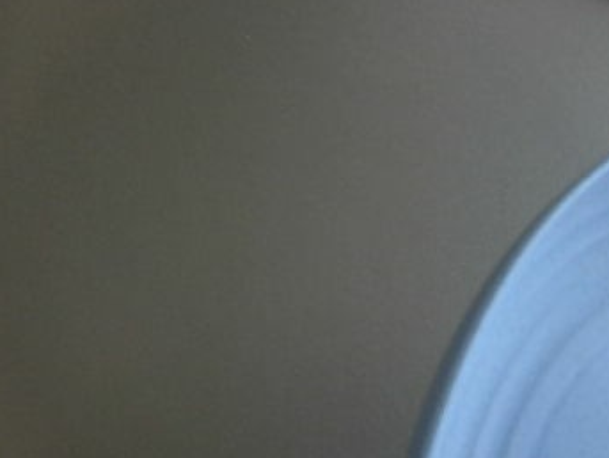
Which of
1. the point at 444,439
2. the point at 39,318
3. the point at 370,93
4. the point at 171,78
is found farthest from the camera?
the point at 370,93

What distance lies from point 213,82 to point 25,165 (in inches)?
2.58

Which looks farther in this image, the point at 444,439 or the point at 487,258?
the point at 487,258

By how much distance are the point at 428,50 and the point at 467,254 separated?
0.076 metres

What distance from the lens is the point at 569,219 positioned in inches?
7.36

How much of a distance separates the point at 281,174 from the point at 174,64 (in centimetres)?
5.0

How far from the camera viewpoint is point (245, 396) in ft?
0.879

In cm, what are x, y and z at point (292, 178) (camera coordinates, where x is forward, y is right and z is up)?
(28.0, -0.4, 1.7)

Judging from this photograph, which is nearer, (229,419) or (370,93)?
(229,419)

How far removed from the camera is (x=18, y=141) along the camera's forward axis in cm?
25.2

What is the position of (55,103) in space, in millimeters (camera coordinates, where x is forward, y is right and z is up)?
(257, -77, 39)

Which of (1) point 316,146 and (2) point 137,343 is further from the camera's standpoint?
(1) point 316,146

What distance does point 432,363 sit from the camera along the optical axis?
0.955 ft

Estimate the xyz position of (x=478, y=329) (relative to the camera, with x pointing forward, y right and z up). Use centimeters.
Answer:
(17.9, 3.8, -2.2)

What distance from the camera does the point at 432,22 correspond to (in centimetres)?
30.4

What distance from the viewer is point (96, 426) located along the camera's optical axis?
0.252 metres

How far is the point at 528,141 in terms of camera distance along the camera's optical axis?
12.32 inches

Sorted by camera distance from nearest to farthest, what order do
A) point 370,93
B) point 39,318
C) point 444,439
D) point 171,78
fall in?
1. point 444,439
2. point 39,318
3. point 171,78
4. point 370,93

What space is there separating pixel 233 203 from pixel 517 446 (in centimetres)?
12.5

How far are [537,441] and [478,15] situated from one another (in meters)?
0.178

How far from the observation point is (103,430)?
252mm

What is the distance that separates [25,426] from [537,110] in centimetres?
21.2

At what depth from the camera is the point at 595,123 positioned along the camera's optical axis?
32.4cm
